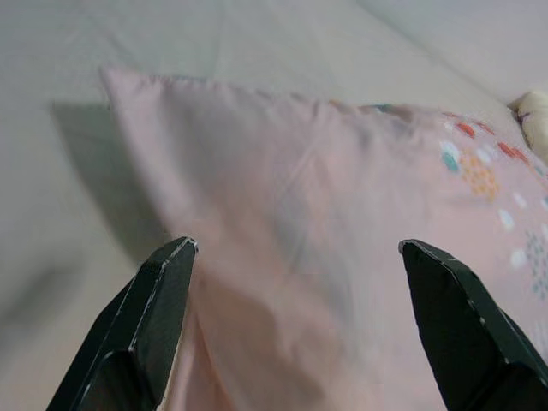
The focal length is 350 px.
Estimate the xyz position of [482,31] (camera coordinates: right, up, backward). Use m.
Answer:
(0.495, 0.428, -0.850)

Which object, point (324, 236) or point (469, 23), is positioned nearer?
point (324, 236)

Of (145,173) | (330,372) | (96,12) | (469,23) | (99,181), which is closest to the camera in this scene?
(330,372)

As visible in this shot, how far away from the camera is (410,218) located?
229mm

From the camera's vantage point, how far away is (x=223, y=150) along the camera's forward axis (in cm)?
22.6

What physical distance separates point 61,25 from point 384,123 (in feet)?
1.039

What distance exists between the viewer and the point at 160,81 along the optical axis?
0.801ft

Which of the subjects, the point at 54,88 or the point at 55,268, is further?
the point at 54,88

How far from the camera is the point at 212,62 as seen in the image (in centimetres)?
42.1

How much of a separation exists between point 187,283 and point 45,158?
24.1 cm

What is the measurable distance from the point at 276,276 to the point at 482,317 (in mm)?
136

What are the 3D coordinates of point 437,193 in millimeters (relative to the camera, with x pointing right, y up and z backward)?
(113, 9, -250)

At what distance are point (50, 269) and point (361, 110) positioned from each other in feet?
0.858

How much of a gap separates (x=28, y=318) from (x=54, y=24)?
0.885 ft

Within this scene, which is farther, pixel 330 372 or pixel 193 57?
pixel 193 57

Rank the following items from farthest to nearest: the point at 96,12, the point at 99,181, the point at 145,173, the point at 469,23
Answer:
1. the point at 469,23
2. the point at 96,12
3. the point at 99,181
4. the point at 145,173

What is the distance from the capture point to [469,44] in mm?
878

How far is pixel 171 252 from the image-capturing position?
0.096m

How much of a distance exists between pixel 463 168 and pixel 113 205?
0.934 feet

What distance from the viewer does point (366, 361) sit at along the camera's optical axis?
0.605ft

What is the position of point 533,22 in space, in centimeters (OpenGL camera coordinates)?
(59.6, 43.4, -82.5)

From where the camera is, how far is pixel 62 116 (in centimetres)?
29.8

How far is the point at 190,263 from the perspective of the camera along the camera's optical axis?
0.111m
